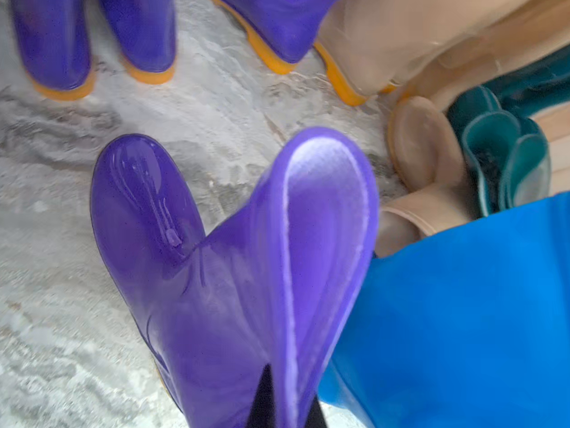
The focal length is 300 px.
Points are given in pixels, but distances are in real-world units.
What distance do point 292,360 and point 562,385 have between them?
140mm

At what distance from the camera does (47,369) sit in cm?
25.6

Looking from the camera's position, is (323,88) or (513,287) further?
(323,88)

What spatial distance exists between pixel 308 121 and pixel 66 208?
11.48 inches

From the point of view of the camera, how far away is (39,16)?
20.1cm

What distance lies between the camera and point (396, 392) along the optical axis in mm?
200

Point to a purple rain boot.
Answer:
[183,291]

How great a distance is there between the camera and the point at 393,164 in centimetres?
45.8

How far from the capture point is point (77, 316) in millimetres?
271

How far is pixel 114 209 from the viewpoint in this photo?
0.901 ft

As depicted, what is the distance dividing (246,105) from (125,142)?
15.0cm

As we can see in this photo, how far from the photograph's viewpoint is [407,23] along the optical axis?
32.0cm

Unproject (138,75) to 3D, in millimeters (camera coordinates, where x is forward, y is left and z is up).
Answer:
(324, 159, 141)

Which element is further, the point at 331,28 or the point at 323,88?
the point at 323,88

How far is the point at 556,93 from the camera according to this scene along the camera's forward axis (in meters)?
0.481

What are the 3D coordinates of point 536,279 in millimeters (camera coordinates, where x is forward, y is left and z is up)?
(153, -126, -30)

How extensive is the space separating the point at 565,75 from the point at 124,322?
621 millimetres

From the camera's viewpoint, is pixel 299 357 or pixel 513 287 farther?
pixel 513 287
